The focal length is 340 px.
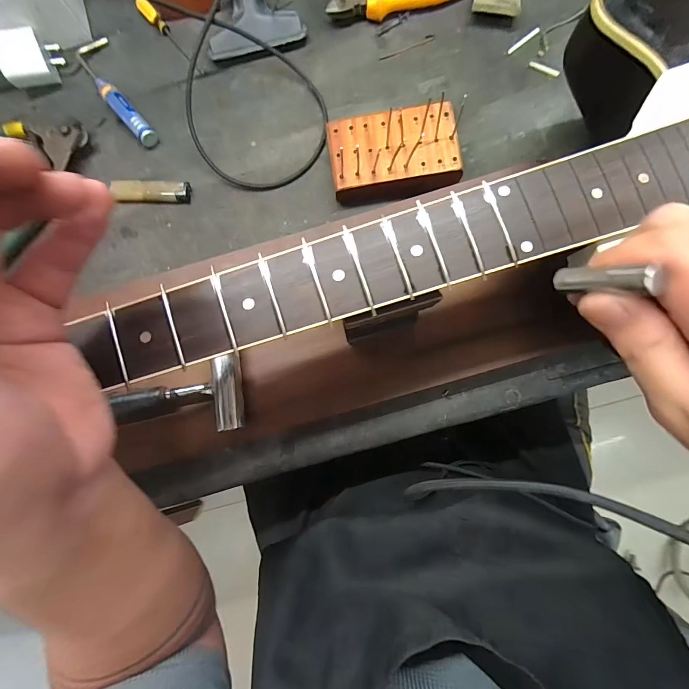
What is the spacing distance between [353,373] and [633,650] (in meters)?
0.240

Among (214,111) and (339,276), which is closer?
(339,276)

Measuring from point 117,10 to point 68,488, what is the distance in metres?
0.524

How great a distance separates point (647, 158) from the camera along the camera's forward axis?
0.206 m

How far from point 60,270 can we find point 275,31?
0.362 meters

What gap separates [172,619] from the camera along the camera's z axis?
25.0cm

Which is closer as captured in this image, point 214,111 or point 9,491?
point 9,491

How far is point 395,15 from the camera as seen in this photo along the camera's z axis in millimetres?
361

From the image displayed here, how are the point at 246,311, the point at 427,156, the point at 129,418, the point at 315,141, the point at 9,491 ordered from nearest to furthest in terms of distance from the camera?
1. the point at 9,491
2. the point at 246,311
3. the point at 129,418
4. the point at 427,156
5. the point at 315,141

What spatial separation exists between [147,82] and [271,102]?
14.4 cm

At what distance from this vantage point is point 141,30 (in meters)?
0.381

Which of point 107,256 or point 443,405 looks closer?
point 443,405

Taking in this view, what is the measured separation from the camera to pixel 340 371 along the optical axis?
0.999 ft

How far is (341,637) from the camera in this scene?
22.2cm

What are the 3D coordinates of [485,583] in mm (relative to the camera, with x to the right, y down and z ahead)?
(107, 181, 254)

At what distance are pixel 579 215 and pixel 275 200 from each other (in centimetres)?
26.7

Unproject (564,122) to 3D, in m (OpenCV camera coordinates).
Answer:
(0.219, -0.221, 0.335)

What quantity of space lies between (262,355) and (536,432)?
0.361m

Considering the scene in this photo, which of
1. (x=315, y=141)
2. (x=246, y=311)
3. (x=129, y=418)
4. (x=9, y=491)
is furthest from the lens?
(x=315, y=141)

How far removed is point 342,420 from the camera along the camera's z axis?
31.1 centimetres

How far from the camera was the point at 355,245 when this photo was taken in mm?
198

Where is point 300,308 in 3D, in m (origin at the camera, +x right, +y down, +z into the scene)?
(-0.025, -0.021, 0.193)

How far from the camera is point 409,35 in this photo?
0.359 metres
